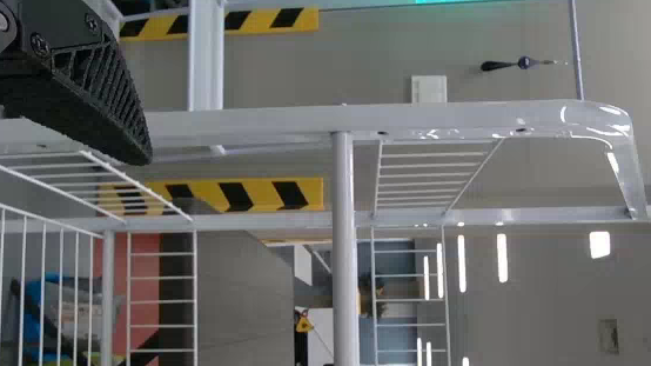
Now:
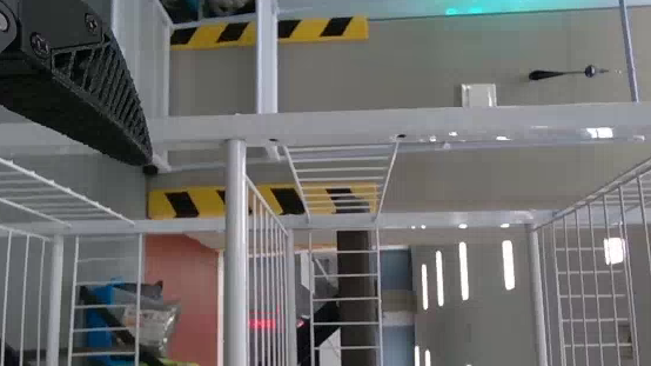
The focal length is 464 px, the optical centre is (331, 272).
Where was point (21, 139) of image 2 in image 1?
out of view
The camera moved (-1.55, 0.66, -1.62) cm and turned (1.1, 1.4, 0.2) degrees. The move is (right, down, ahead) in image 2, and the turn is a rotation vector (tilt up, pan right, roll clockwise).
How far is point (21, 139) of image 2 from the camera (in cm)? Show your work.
In image 1: out of view, so can't triangulate
Estimated depth ≈ 27.4 cm
